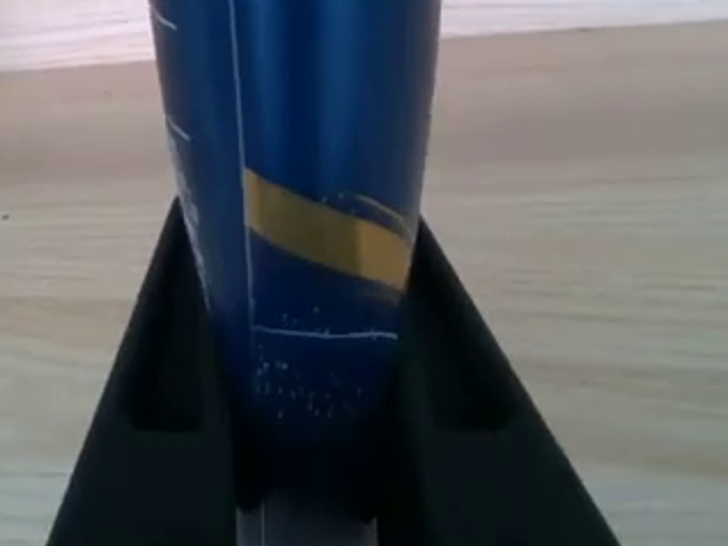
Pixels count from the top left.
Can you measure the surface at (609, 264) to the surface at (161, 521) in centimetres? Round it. 21 cm
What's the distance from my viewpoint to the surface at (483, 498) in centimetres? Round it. 7 cm
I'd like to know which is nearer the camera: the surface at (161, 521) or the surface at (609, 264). The surface at (161, 521)
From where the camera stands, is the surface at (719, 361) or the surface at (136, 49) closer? The surface at (719, 361)
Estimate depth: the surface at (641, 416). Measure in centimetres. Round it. 21 cm
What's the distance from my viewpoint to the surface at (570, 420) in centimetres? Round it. 21 cm
